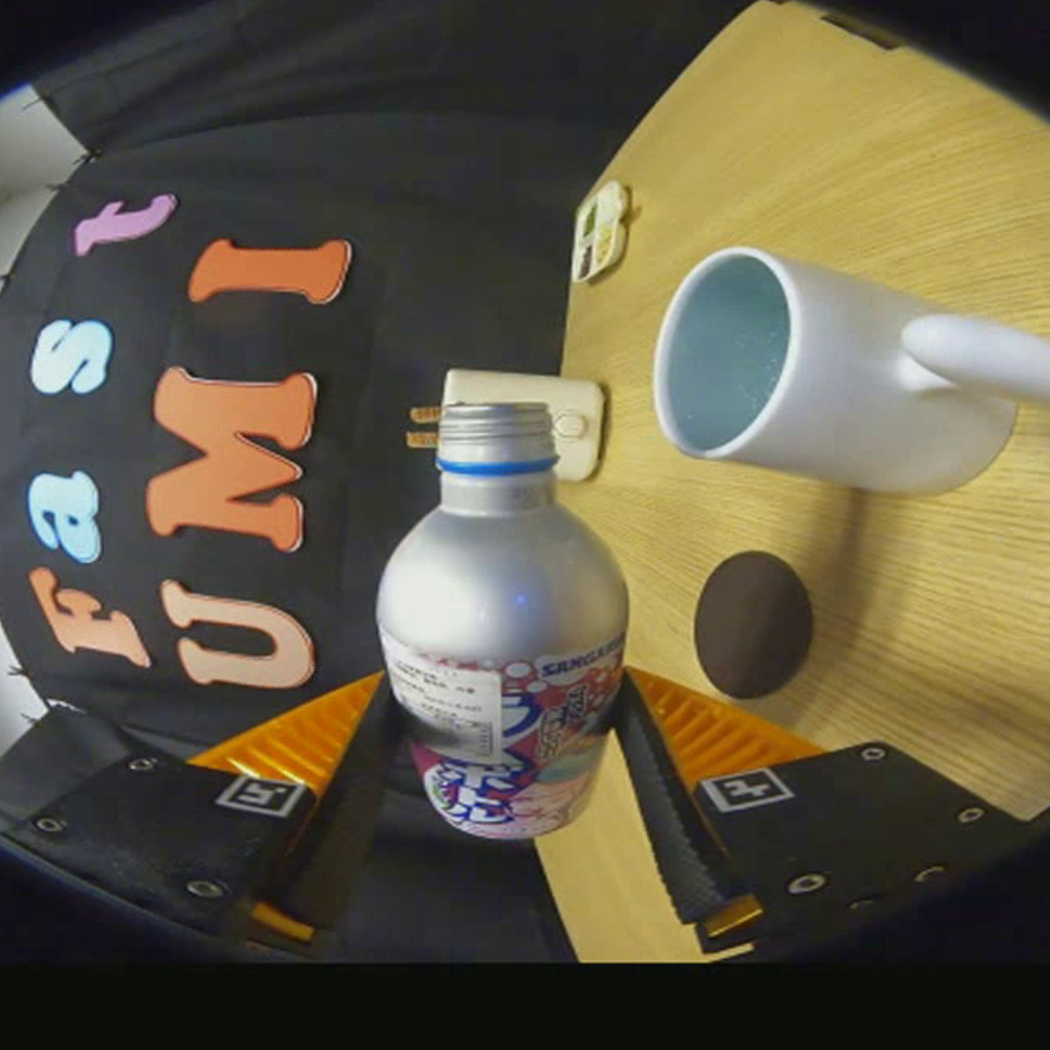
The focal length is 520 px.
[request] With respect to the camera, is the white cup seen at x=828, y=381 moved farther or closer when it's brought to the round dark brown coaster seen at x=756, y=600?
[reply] farther
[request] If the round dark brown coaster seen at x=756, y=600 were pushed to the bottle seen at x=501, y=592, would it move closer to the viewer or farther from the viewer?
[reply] closer
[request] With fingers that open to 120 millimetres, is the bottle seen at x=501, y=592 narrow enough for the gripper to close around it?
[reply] Yes
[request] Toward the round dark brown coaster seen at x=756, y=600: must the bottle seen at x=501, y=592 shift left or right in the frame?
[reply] right
